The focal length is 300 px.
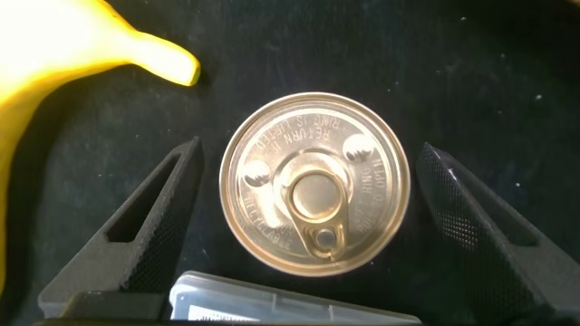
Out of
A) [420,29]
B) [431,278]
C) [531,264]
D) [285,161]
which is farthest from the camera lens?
[431,278]

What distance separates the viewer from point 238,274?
145mm

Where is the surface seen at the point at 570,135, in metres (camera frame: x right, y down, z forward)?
(0.121, -0.013, 0.125)

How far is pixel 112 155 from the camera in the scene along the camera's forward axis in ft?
0.45

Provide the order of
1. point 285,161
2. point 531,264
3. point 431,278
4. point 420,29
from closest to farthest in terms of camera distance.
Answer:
point 531,264 < point 285,161 < point 420,29 < point 431,278

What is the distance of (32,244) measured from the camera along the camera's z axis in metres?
0.15

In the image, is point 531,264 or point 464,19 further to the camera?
point 464,19

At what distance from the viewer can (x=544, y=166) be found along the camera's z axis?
0.13 m

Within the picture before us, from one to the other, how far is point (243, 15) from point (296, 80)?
0.03 m

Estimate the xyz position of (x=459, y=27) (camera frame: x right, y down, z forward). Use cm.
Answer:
(7.0, -5.7, 11.9)

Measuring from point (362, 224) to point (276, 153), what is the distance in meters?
0.04

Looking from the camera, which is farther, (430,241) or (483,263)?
(430,241)

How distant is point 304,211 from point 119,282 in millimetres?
57

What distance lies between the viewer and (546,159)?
0.13m

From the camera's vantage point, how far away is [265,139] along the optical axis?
0.10 m

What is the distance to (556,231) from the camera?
133mm

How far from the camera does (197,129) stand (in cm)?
13.3

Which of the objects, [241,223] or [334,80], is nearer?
[241,223]

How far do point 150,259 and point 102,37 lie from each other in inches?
3.25

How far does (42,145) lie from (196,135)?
7.6 cm

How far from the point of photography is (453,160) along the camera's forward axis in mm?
106

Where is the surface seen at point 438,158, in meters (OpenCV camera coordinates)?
(0.056, -0.003, 0.109)

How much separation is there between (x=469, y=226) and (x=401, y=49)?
75 mm
